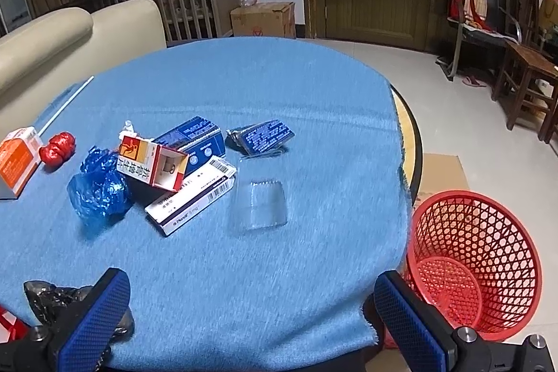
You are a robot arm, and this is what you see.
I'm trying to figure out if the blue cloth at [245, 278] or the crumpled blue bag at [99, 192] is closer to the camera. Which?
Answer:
blue cloth
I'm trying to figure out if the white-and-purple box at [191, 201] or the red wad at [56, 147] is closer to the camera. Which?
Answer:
white-and-purple box
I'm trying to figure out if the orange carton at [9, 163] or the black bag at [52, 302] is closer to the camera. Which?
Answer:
black bag
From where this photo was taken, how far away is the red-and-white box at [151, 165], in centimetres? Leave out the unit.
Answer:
31.2
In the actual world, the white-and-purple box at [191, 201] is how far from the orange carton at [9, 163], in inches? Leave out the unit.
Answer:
14.3
